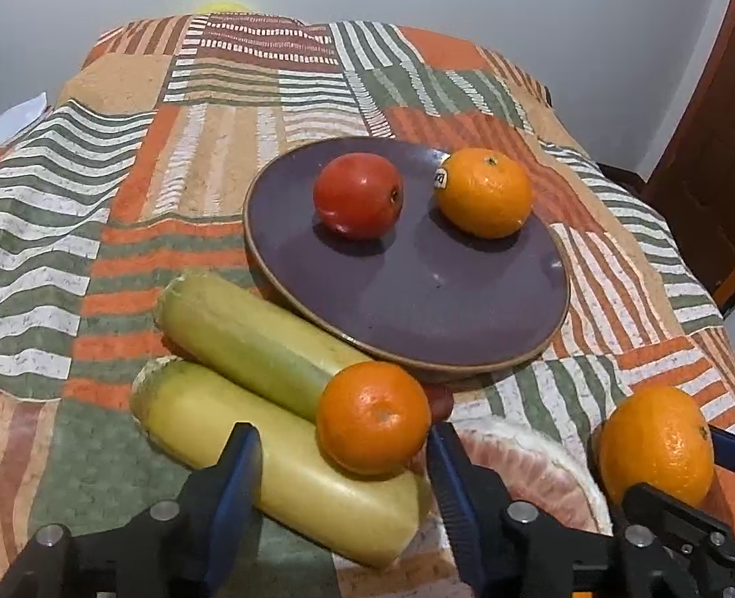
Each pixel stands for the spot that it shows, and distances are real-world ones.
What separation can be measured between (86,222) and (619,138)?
2.25 m

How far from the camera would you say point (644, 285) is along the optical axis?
0.29 m

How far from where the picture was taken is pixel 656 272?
12.02 inches

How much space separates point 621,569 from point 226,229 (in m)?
0.24

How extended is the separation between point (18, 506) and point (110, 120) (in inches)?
13.55

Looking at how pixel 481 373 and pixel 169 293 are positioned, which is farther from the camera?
pixel 481 373

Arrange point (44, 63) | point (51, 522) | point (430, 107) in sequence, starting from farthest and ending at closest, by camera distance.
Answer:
point (44, 63) > point (430, 107) > point (51, 522)

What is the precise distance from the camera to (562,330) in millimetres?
233

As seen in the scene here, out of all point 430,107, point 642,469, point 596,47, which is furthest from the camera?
point 596,47

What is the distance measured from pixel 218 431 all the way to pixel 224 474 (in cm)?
5.1

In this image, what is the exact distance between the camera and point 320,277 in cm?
20.8

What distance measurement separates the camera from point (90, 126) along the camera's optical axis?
28.2cm

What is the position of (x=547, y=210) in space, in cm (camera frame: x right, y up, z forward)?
(15.2, 7.6, 31.7)

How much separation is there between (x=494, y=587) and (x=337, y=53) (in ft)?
1.92

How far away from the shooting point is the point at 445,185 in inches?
9.82

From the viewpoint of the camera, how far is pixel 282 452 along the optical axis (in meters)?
0.13

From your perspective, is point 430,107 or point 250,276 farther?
point 430,107

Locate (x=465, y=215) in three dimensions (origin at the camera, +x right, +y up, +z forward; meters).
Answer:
(0.062, 0.053, 0.250)

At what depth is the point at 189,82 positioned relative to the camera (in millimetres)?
362

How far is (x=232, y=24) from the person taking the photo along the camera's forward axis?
465 millimetres

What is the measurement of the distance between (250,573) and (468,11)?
1543 millimetres

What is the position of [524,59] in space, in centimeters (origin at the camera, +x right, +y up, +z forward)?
(61.9, 94.1, 131.2)

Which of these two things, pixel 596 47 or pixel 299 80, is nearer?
pixel 299 80
